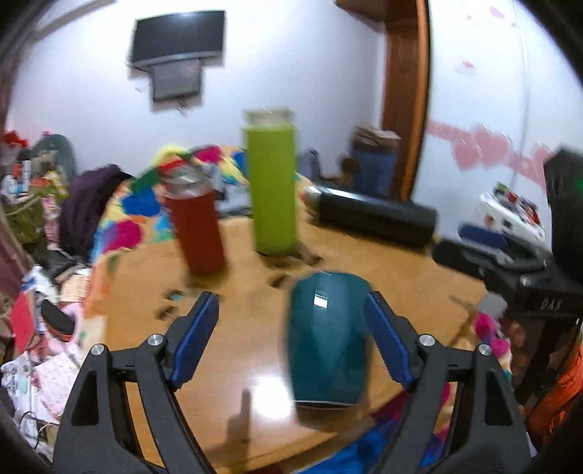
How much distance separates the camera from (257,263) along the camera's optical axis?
0.936ft

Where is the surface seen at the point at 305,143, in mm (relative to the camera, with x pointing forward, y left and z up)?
(2058, -136, 896)

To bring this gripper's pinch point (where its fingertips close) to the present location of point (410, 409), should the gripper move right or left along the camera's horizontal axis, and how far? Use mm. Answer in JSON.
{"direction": "right", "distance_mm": 33}

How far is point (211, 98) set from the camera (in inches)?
57.41

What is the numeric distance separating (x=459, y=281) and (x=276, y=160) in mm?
289

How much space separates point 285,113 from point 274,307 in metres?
0.209

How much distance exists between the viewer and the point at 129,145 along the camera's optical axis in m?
1.318

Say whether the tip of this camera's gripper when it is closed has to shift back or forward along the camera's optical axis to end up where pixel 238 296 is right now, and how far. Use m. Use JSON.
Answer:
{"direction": "forward", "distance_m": 0.106}

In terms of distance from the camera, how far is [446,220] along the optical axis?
1.243 meters

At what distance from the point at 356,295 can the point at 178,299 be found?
196 millimetres

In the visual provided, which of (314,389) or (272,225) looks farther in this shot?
(272,225)

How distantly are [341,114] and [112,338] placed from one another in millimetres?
2440

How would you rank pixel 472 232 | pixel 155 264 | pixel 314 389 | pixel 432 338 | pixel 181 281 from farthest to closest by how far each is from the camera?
pixel 155 264, pixel 181 281, pixel 472 232, pixel 314 389, pixel 432 338

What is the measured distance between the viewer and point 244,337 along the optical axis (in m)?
0.191

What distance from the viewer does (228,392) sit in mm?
143

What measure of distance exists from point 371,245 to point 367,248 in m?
0.011

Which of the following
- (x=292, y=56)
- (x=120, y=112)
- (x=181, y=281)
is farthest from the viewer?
(x=292, y=56)

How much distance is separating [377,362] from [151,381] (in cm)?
17.8

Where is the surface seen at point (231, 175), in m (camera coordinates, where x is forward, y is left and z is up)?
(0.878, 0.249, 0.248)

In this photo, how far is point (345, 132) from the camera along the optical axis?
7.153 feet

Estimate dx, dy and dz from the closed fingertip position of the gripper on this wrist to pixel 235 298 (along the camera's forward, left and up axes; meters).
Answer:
(0.103, 0.062, -0.034)

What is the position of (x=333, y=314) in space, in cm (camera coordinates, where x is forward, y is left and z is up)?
(12.5, -2.4, -4.6)

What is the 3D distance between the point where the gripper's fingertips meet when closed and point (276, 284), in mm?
125

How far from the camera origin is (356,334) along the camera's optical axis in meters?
0.120

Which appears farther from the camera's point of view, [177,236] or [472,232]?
[177,236]

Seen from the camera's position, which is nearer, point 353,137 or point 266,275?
point 266,275

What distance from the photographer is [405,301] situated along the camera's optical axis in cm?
22.2
